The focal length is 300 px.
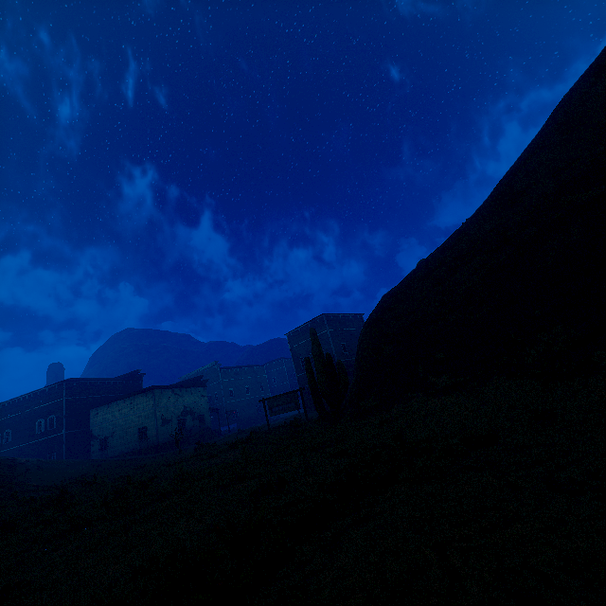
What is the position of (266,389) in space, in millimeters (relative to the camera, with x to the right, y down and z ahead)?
(-7768, 18461, 64562)

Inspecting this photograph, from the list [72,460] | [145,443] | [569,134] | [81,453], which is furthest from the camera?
[81,453]

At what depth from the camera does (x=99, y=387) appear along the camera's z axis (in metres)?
41.8

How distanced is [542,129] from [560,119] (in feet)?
4.21

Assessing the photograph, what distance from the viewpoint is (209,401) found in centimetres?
5841

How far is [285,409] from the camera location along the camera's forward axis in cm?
2080

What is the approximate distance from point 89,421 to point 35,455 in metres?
6.25

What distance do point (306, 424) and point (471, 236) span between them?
12.0 metres

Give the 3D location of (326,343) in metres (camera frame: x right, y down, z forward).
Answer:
(2.92, 5.07, 38.19)

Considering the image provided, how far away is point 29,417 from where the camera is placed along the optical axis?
126 feet

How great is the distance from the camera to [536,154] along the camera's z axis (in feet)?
41.3

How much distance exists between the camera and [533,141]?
519 inches

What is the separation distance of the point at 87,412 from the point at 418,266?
44.2 metres

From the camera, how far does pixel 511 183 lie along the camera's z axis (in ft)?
43.0

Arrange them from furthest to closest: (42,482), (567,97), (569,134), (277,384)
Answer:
(277,384)
(42,482)
(567,97)
(569,134)

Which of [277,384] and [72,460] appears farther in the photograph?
[277,384]

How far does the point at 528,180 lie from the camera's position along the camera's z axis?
1248 cm

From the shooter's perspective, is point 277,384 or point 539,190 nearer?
point 539,190

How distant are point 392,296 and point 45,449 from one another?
4473 cm

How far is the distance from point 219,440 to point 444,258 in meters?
23.7

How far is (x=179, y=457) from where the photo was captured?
18328 millimetres

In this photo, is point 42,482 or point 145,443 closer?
point 42,482

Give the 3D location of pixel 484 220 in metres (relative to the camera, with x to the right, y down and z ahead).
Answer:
(8.03, -3.67, 13.42)
